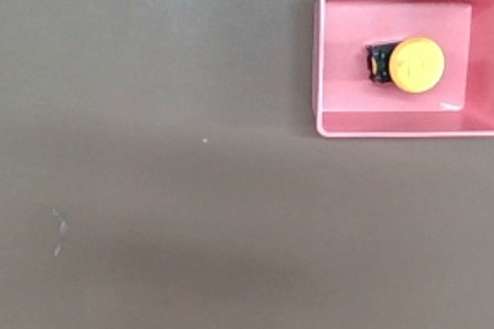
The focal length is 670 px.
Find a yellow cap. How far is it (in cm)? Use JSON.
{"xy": [415, 65], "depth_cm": 46.7}
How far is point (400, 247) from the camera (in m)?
0.588
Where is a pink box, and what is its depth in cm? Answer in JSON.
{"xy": [472, 19], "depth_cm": 53.8}
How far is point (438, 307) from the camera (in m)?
0.603
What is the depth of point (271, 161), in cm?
56.5
